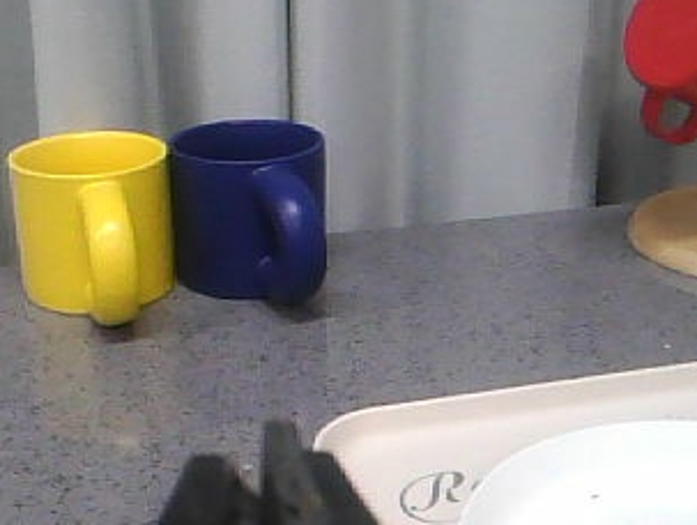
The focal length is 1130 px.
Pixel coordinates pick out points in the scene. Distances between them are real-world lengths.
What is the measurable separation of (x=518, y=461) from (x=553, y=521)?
25mm

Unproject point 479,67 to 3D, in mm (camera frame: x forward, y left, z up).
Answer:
(709, -81, 120)

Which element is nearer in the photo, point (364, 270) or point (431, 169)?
point (364, 270)

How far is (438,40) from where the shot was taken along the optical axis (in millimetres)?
702

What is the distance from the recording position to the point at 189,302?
622 millimetres

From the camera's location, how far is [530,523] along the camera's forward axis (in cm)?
42.3

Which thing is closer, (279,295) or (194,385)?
(194,385)

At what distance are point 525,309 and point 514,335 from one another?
3.4 centimetres

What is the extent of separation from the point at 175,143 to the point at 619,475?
1.074 feet

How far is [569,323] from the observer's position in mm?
595

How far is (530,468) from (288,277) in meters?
0.20

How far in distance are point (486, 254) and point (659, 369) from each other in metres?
0.18

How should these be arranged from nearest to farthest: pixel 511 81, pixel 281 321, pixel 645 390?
pixel 645 390 → pixel 281 321 → pixel 511 81

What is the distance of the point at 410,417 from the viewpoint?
49.2cm

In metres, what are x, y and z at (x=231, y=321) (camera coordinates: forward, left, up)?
(0.600, 0.063, -0.031)

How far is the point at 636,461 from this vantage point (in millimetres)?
454

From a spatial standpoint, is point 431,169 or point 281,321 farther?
point 431,169

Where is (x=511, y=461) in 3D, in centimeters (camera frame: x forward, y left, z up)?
(43.7, -6.2, -7.6)

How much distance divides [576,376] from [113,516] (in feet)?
0.76

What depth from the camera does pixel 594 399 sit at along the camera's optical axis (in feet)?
1.68

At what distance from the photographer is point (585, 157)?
29.44 inches

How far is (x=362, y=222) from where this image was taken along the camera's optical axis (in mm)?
729

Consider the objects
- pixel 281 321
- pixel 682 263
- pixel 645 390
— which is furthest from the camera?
pixel 682 263
